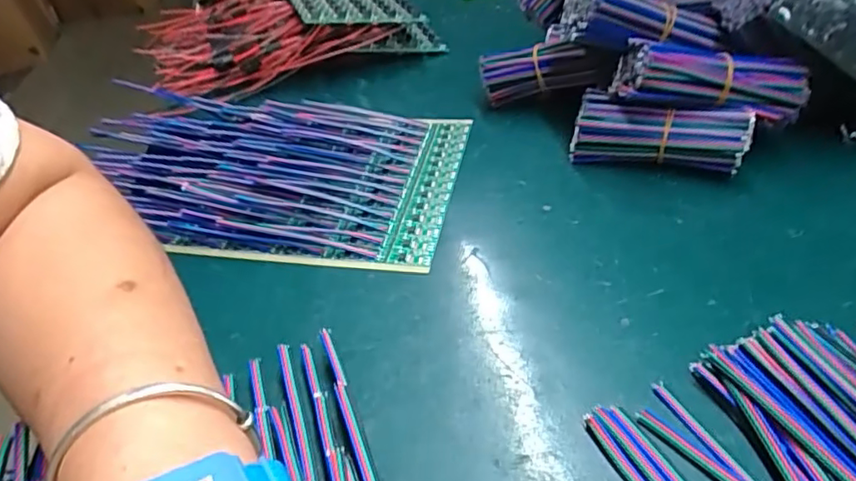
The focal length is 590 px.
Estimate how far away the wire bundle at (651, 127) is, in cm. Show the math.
Edges: (574, 124), (750, 149)
Actual span ≈ 11.3 cm
Span in pixels = √((750 - 574)² + (149 - 124)²) = 178 px
Depth = focal length · actual span / span in pixels = 590 · 11.3 / 178 = 37.5 cm
